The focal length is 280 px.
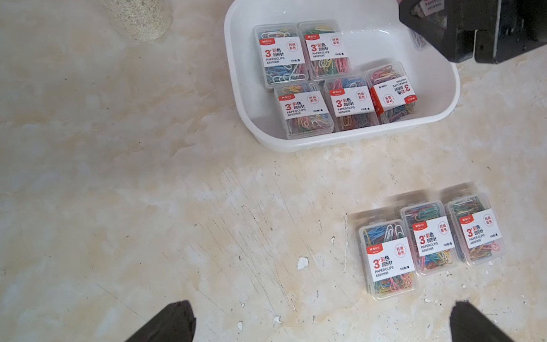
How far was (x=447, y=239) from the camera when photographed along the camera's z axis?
0.274 m

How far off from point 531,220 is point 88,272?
49.2cm

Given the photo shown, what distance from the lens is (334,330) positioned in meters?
0.280

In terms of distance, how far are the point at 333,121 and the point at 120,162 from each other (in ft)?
0.730

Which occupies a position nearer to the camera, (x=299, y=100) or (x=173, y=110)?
(x=299, y=100)

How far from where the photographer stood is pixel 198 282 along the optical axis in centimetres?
28.7

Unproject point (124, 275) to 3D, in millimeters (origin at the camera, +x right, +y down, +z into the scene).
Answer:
(-136, 91, 287)

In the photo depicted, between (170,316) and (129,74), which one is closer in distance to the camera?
(170,316)

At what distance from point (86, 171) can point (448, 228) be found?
37.5cm

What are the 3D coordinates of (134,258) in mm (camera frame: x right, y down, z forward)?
(-129, 77, 290)

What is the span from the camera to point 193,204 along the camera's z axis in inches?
11.89

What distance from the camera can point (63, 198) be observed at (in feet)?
0.982

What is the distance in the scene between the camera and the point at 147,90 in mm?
325

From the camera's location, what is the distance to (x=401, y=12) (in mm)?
221

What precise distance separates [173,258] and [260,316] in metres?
0.099

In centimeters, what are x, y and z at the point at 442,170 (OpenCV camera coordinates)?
(21.0, -0.1, 31.7)

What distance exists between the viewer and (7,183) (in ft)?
0.986

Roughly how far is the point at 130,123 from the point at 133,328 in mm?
186

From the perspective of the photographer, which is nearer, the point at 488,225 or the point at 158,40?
the point at 488,225

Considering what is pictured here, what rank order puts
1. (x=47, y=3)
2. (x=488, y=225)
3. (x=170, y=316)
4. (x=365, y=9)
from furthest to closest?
(x=47, y=3), (x=365, y=9), (x=488, y=225), (x=170, y=316)

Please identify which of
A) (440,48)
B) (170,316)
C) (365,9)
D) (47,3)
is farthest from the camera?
(47,3)

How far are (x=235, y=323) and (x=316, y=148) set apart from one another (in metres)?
0.188

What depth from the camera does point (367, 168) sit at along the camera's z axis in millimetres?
316
